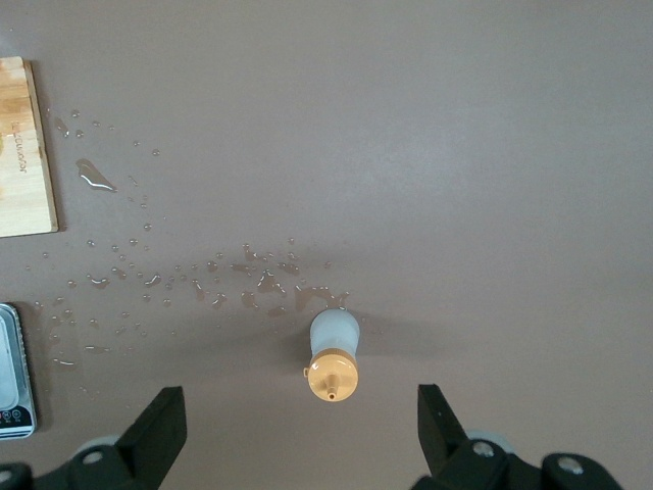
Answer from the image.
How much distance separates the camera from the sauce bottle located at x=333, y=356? ~41.6 cm
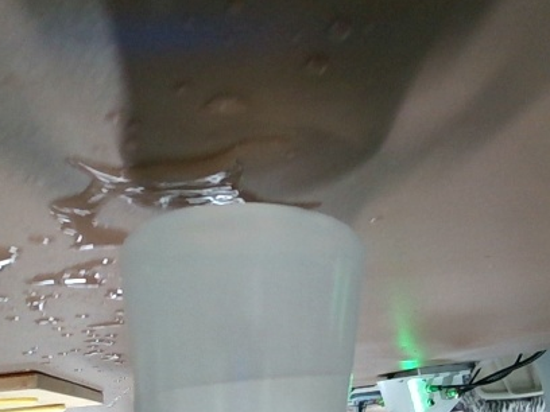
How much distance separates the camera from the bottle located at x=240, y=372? ~11.4 cm
